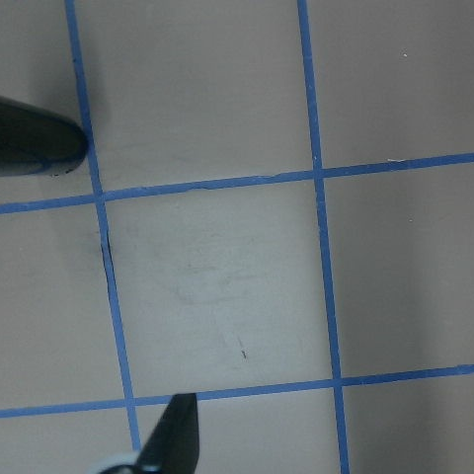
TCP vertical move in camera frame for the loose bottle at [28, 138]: up
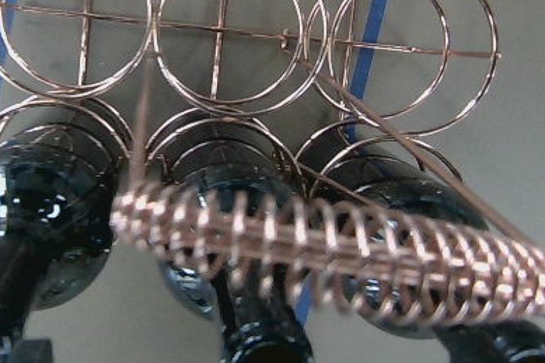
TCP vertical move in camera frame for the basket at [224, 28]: up
